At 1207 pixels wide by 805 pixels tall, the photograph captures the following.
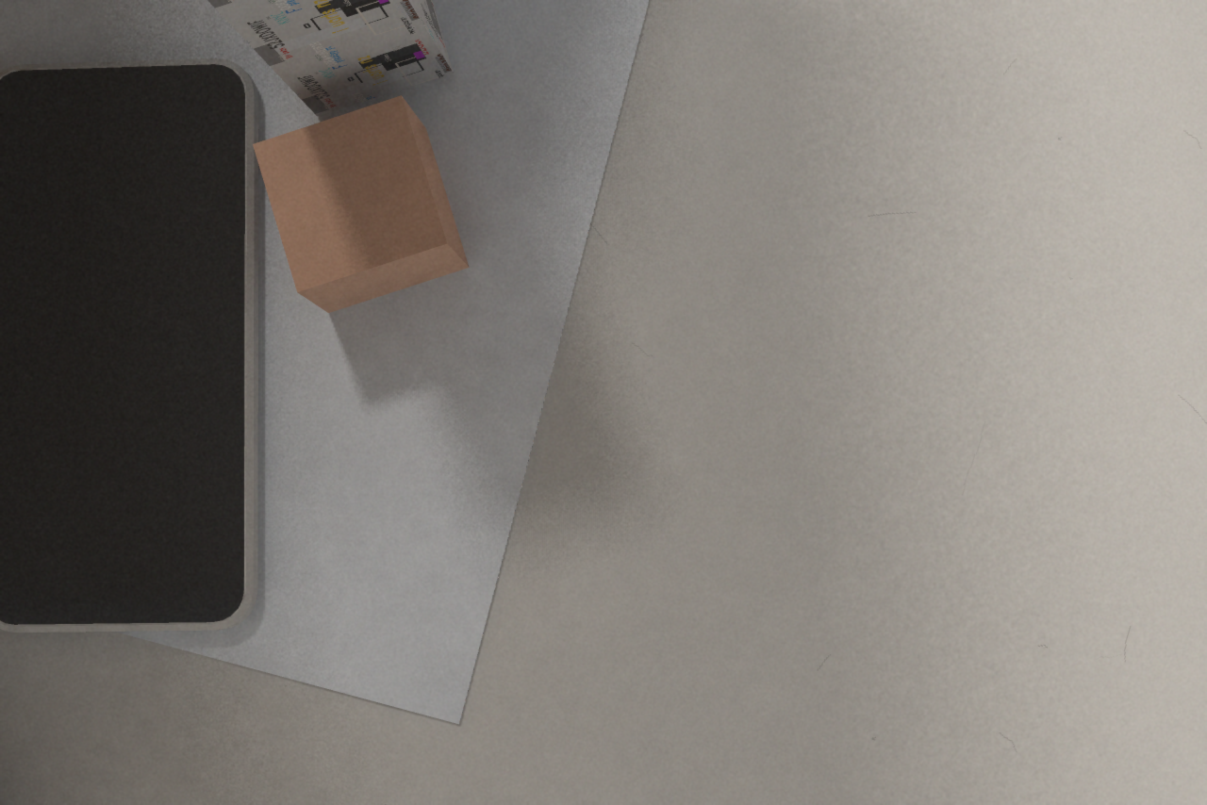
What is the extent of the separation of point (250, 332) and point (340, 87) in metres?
0.066

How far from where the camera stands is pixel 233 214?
1.955 ft

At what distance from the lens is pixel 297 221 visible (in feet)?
1.849

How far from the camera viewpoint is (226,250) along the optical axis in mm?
595

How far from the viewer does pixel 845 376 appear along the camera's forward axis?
589mm

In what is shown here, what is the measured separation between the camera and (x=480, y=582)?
0.590 metres

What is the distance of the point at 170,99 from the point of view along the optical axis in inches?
23.63

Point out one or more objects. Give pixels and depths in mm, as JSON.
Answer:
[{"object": "block", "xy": [360, 205], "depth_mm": 563}]

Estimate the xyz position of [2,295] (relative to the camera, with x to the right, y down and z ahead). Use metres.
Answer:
(-0.155, -0.028, 0.599)

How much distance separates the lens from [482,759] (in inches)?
23.12

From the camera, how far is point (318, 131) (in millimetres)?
565

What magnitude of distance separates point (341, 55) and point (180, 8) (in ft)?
0.244

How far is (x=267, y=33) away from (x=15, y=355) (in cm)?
12.6

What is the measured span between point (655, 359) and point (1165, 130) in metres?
0.141

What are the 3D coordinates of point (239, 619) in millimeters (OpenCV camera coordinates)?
(-92, 55, 588)
